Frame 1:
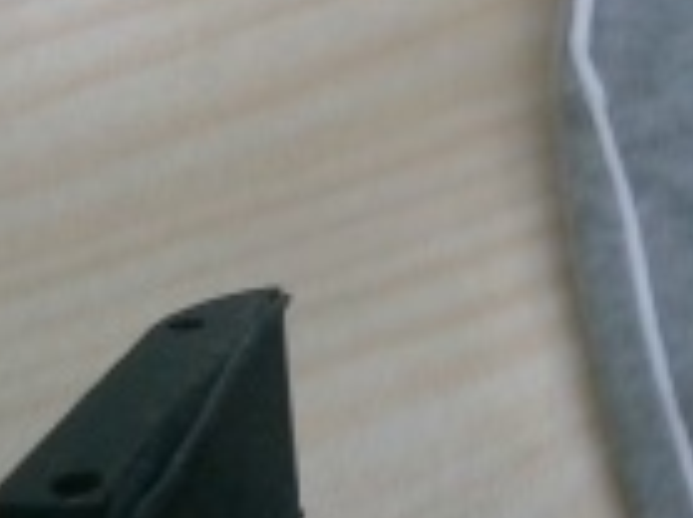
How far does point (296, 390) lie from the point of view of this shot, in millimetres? 152
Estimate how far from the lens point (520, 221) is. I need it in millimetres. 166
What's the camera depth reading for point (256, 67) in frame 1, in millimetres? 180
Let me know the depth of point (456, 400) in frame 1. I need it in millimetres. 151
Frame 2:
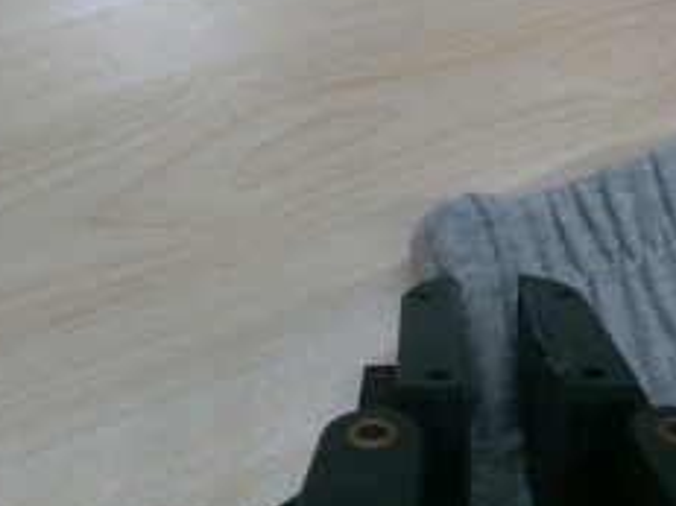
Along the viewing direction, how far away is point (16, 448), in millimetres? 112
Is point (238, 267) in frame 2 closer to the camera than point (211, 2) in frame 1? Yes
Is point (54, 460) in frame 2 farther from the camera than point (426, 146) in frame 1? No
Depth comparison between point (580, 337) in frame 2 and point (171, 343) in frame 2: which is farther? point (171, 343) in frame 2
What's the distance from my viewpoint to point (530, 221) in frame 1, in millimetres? 167
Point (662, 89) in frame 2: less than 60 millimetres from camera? No
